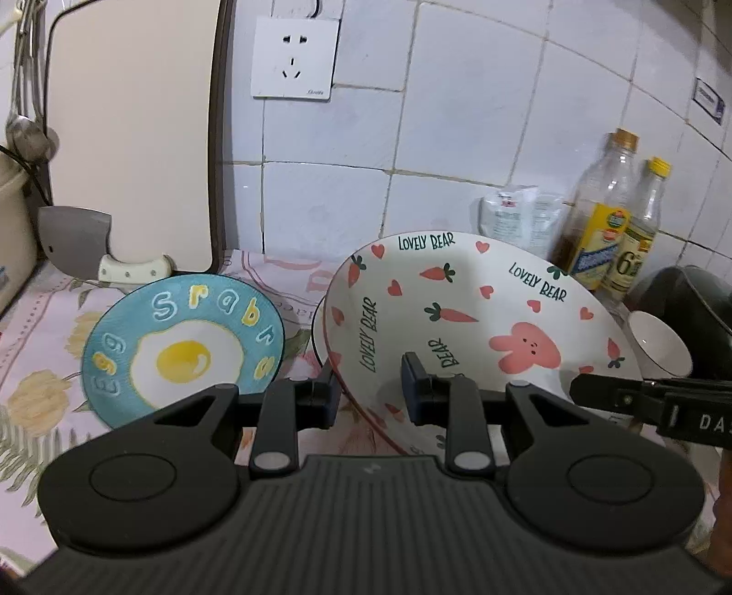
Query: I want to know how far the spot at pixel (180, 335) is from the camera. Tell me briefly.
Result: Roughly 30.1 centimetres.
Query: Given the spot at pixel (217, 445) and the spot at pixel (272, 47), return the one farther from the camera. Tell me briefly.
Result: The spot at pixel (272, 47).
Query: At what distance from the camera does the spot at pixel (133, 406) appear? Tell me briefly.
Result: Around 22.4 centimetres.
